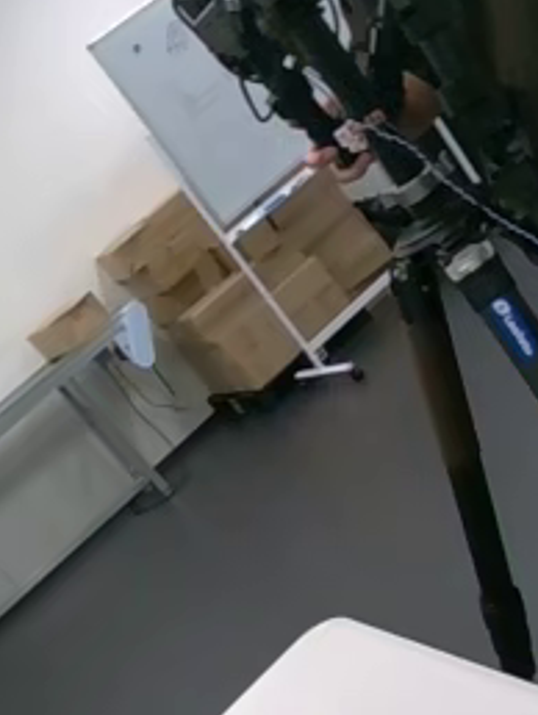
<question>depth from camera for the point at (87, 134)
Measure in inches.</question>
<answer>The distance from the camera to the point at (87, 134) is 220.2 inches.</answer>
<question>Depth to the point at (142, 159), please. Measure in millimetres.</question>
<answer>The estimated depth of the point at (142, 159) from the camera is 5679 millimetres.</answer>
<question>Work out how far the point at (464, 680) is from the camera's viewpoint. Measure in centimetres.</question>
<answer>The range from the camera to the point at (464, 680) is 90.8 centimetres.</answer>
